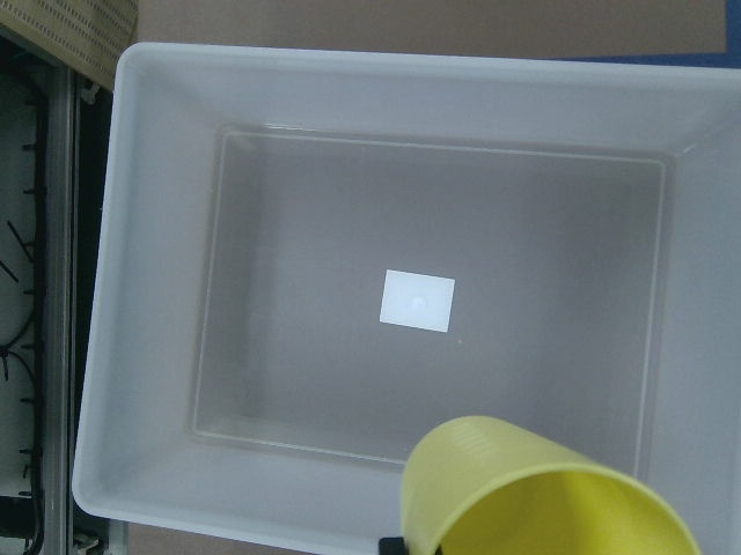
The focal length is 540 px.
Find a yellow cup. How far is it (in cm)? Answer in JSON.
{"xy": [490, 488], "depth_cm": 16.1}
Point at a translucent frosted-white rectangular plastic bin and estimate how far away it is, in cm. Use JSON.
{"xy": [256, 405], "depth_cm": 36.6}
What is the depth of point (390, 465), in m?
0.352
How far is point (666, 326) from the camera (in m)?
0.332
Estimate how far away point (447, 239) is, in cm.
35.3
